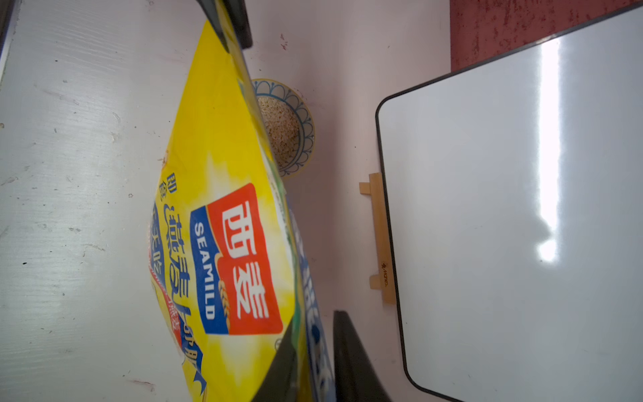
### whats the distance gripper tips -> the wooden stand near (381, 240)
0.276 meters

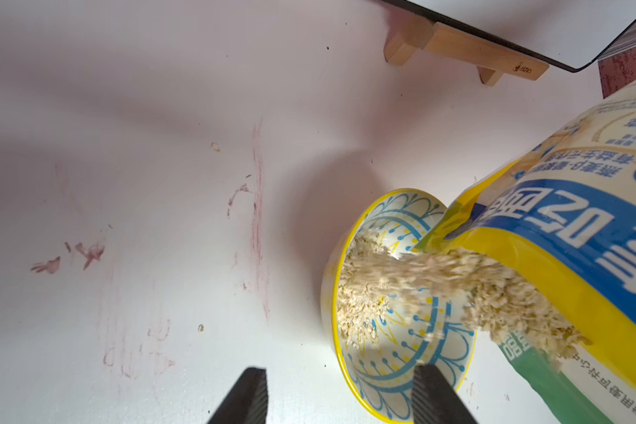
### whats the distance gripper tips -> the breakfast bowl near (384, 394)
0.109 meters

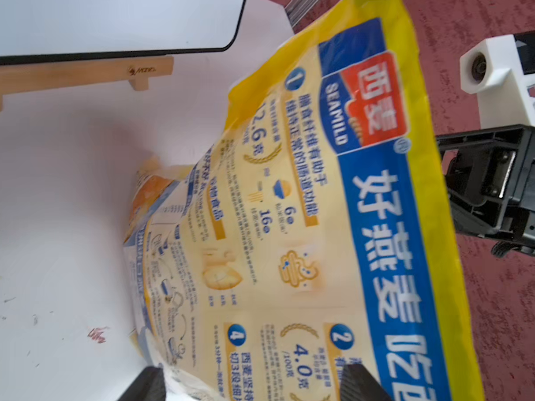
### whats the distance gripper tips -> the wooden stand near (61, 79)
0.286 meters

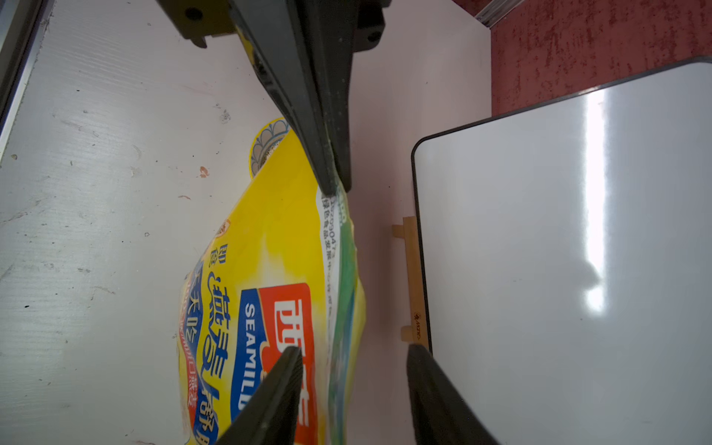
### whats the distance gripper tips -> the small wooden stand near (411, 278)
0.286 meters

